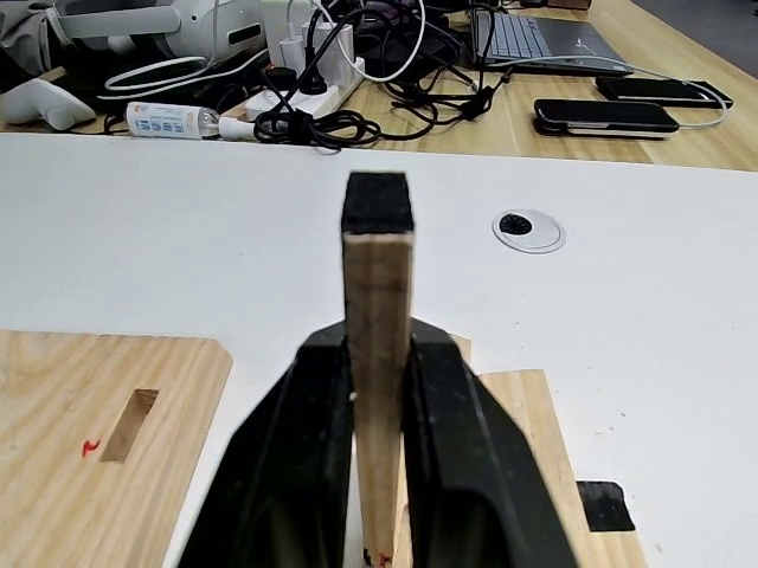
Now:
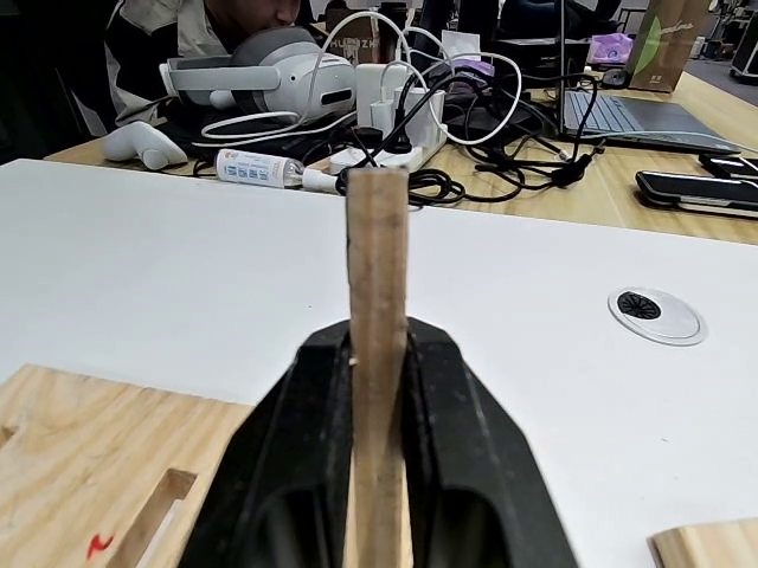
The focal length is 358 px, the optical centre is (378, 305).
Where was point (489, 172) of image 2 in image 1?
[404, 108]
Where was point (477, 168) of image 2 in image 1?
[394, 105]
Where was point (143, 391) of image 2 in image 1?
[101, 337]
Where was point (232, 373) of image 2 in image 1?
[177, 317]
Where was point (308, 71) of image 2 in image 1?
[209, 9]
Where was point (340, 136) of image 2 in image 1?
[253, 78]
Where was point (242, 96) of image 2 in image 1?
[142, 40]
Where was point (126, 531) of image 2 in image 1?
[109, 436]
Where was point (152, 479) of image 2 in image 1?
[122, 399]
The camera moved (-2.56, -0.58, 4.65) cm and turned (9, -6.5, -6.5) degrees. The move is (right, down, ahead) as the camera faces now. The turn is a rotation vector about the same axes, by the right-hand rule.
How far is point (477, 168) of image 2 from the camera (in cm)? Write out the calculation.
Same point in image 1: (394, 105)
Lens distortion: small
Corrected for the turn = (394, 105) rotated by (-9, 6.5, 6.5) degrees = (451, 176)
Parallax in x = 451 − 477 = -26 px
Pixels from centre = 451 − 378 = 73 px
Depth = (focal length × move right − pixels from centre × move ahead) / parallax = (358 × (-2.56) − 73 × 4.65) / (-26) = (-916.48 − 339.45) / (-26) = -1255.93 / (-26) = 48.3 cm
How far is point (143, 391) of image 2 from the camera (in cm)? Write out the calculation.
Same point in image 1: (101, 337)
Lens distortion: small
Corrected for the turn = (101, 337) rotated by (-9, 6.5, 6.5) degrees = (152, 362)
Parallax in y = 362 − 391 = -29 px
Pixels from centre = 362 − 305 = 57 px
Depth = (focal length × move down − pixels from centre × move ahead) / parallax = (358 × (-0.58) − 57 × 4.65) / (-29) = (-207.64 − 265.05) / (-29) = -472.69 / (-29) = 16.3 cm
